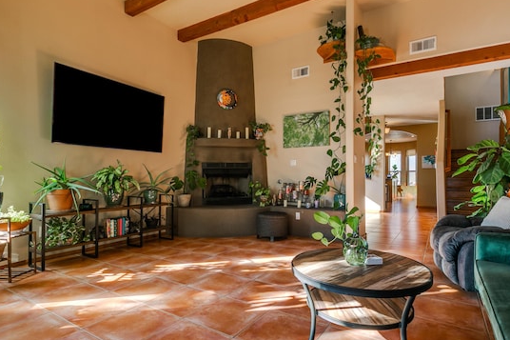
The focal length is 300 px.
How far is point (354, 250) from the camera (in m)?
1.883
